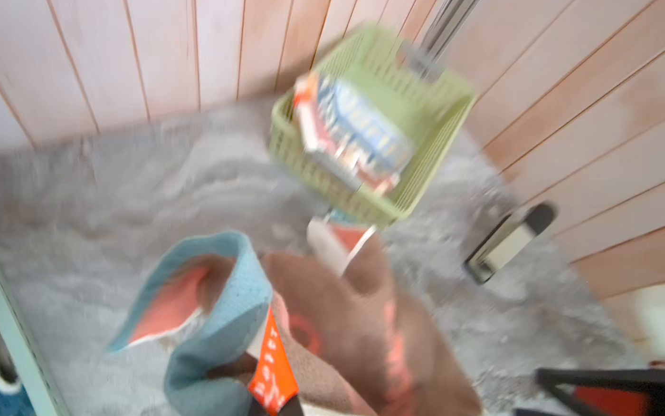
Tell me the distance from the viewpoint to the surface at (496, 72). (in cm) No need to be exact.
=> 64 centimeters
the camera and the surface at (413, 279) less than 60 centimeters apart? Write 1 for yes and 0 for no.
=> 1
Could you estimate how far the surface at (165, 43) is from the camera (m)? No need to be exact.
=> 0.36 meters
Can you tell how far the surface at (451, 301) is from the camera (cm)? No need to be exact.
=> 47 centimeters
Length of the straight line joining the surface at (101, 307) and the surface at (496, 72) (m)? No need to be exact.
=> 0.71 meters
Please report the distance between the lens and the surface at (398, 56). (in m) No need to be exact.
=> 0.58 meters
